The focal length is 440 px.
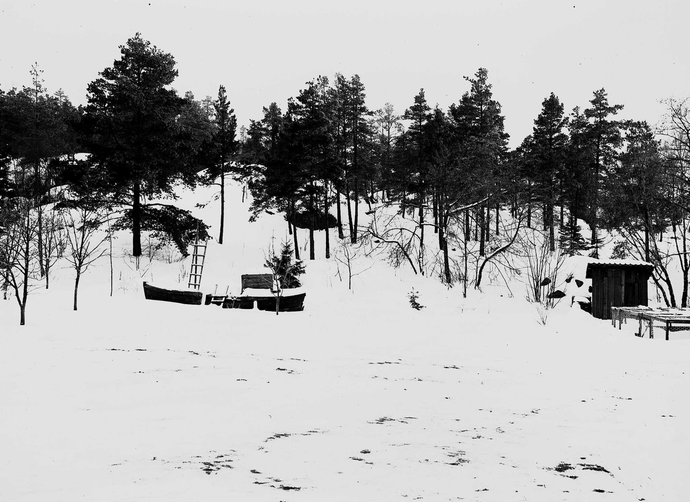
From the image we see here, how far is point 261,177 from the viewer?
44232 millimetres

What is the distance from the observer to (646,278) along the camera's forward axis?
20597mm

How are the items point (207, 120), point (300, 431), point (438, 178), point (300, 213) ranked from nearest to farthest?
point (300, 431)
point (438, 178)
point (300, 213)
point (207, 120)

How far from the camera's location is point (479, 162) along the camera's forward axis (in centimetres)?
3057

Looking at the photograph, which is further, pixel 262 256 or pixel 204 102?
pixel 204 102

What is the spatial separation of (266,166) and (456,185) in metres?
13.1

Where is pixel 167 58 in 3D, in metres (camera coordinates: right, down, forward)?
(-9.97, -10.80, 24.54)

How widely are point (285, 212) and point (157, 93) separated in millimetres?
17258

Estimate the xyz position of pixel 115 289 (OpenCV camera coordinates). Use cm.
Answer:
(-1075, 181, 2050)

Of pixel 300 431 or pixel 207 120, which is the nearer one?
pixel 300 431

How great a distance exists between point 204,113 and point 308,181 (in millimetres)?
40301

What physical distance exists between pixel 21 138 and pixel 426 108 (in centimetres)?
3464

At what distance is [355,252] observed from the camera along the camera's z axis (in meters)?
32.5

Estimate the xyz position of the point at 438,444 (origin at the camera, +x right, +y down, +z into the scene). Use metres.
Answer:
(1.08, 2.23, 5.09)

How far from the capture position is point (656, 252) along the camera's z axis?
24.4 meters

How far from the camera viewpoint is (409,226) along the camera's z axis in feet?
129

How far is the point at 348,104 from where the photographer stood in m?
36.3

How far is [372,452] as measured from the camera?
472 centimetres

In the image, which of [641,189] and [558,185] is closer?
[641,189]

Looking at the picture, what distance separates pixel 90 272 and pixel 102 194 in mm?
4138

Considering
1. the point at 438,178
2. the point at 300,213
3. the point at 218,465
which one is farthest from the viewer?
the point at 300,213

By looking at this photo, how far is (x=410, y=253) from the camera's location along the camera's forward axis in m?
30.8

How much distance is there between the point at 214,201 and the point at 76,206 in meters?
23.0
